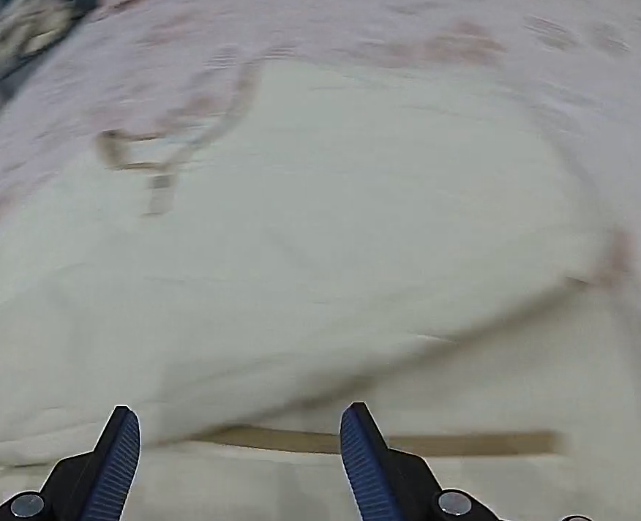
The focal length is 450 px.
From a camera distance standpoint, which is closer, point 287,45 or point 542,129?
point 542,129

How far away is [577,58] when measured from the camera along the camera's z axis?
359 mm

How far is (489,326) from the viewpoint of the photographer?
0.671ft

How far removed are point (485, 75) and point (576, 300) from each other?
249 mm

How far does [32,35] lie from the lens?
1.377 metres

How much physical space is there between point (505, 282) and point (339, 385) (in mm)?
98

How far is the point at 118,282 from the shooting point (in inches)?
11.95

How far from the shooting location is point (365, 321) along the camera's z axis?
0.225m

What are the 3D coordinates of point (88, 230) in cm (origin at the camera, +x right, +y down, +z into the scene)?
(-19.9, -3.0, 35.7)

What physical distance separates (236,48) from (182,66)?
8.8 centimetres

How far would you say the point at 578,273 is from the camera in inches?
8.55

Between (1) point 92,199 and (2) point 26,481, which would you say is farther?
(1) point 92,199

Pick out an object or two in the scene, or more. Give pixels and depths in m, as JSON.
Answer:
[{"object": "tan trim strip", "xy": [457, 444], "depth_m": 0.174}]

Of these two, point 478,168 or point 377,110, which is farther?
point 377,110

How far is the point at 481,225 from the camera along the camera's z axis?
0.784 ft

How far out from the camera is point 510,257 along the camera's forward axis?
8.79 inches

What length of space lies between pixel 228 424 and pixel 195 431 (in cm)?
1.9

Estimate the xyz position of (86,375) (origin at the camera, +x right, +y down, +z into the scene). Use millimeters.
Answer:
(-148, 72, 256)
